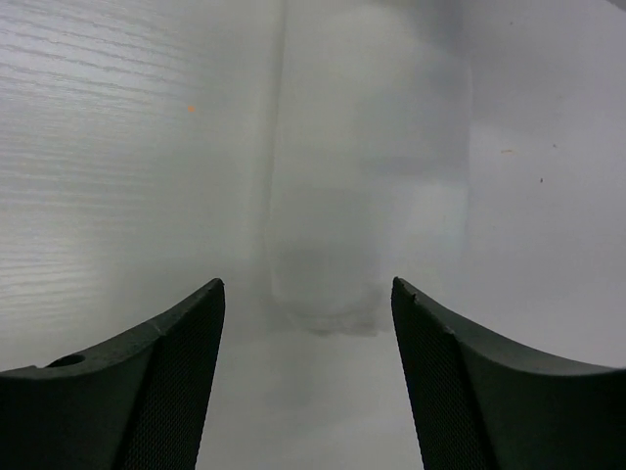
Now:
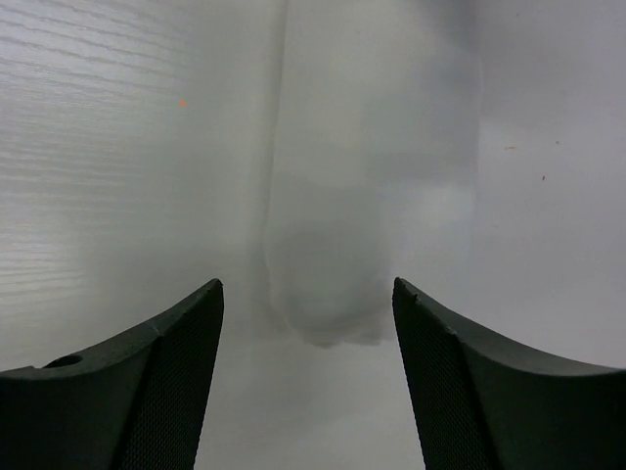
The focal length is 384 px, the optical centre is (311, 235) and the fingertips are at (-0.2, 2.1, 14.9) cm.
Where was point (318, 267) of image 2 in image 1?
[317, 264]
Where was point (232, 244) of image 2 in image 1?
[236, 244]
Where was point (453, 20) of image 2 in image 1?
[440, 27]
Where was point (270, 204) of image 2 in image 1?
[271, 205]
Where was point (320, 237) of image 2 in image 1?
[319, 236]
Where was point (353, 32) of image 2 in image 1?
[345, 41]
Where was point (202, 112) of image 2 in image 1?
[209, 117]
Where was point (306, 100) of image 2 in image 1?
[303, 106]
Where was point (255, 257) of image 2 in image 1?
[258, 257]
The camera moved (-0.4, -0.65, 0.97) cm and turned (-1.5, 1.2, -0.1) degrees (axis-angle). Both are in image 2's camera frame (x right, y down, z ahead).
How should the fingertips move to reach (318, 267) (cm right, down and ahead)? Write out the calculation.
Same point in image 1: (317, 264)
Lens distortion: small
Corrected for the turn = (317, 264) rotated by (1.5, -1.2, 0.1) degrees = (309, 254)
Shift in y = 254 - 267 = -13 px
Pixels from centre = 254 - 235 = 19 px
Depth = (focal length * move down - pixels from centre * move ahead) / shift = (384 * (-0.65) - 19 * 0.97) / (-13) = (-249.6 - 18.43) / (-13) = -268.03 / (-13) = 20.6 cm
Right of the camera = (x - centre x) * depth / focal length = (318 - 311) * 20.6 / 384 = 0.4 cm
Down from the camera = (y - centre y) * depth / focal length = (267 - 235) * 20.6 / 384 = 1.7 cm
From the fingertips = (right, down, depth) - fingertips = (0.4, 1.7, 20.6) - (-0.2, 2.1, 14.9) = (0.6, -0.4, 5.7) cm
Between the fingers? no
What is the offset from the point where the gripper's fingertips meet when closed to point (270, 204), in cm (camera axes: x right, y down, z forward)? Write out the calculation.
Same point in image 1: (271, 205)
Lens distortion: small
Corrected for the turn = (271, 205) rotated by (1.5, -1.2, 0.1) degrees = (263, 195)
Shift in y = 195 - 204 = -9 px, too small to triangulate
Estimated depth ~ 19.0 cm
Right of the camera = (x - centre x) * depth / focal length = (270 - 311) * 19.0 / 384 = -2.0 cm
Down from the camera = (y - centre y) * depth / focal length = (204 - 235) * 19.0 / 384 = -1.5 cm
From the fingertips = (right, down, depth) - fingertips = (-2.0, -1.5, 19.0) - (-0.2, 2.1, 14.9) = (-1.8, -3.6, 4.1) cm
Between the fingers? no
